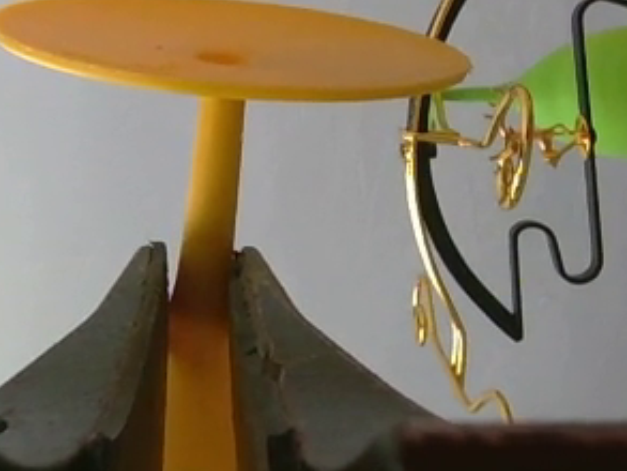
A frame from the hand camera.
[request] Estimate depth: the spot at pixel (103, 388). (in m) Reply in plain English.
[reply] The distance from the camera to the spot at pixel (103, 388) is 0.085 meters.
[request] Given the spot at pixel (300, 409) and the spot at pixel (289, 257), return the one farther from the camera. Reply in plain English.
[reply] Of the pair the spot at pixel (300, 409) and the spot at pixel (289, 257), the one farther out is the spot at pixel (289, 257).
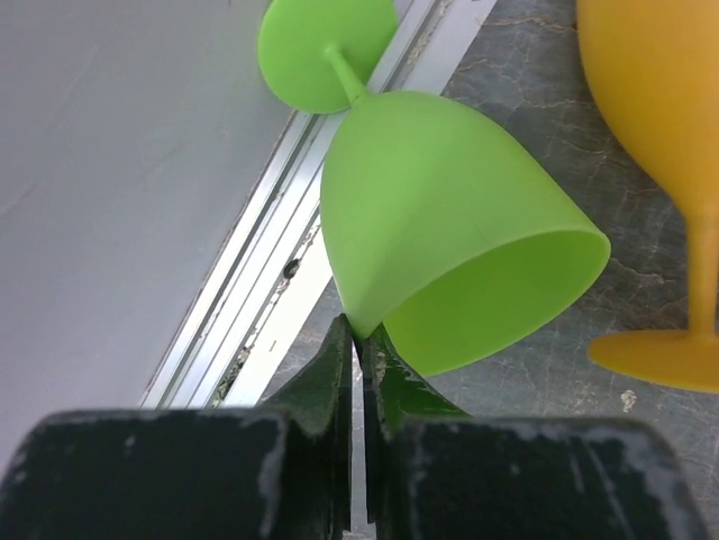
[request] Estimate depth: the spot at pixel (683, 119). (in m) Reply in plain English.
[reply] The distance from the camera to the spot at pixel (683, 119) is 0.140 meters.
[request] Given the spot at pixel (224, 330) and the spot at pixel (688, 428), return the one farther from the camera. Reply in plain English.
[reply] Of the pair the spot at pixel (224, 330) and the spot at pixel (688, 428), the one farther out is the spot at pixel (224, 330).
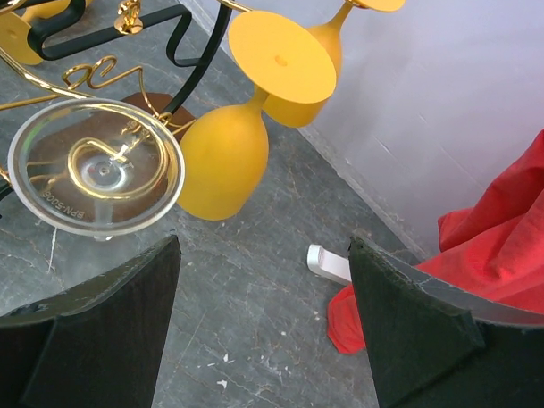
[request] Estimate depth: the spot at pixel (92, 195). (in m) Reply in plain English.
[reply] The distance from the camera to the spot at pixel (92, 195) is 0.152 meters.
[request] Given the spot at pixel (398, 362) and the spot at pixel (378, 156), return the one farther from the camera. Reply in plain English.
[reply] Of the pair the spot at pixel (398, 362) and the spot at pixel (378, 156), the one farther out is the spot at pixel (378, 156).
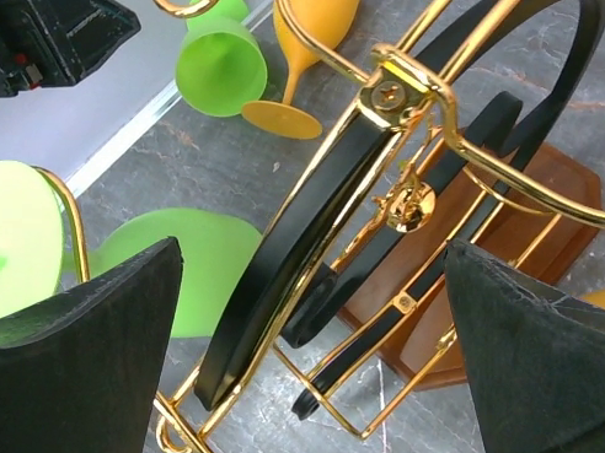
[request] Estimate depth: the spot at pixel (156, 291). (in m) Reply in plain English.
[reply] The distance from the camera to the spot at pixel (156, 291) is 0.129 meters.
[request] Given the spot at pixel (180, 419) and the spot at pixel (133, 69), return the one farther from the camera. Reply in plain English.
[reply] Of the pair the spot at pixel (180, 419) and the spot at pixel (133, 69), the one farther out is the spot at pixel (133, 69).
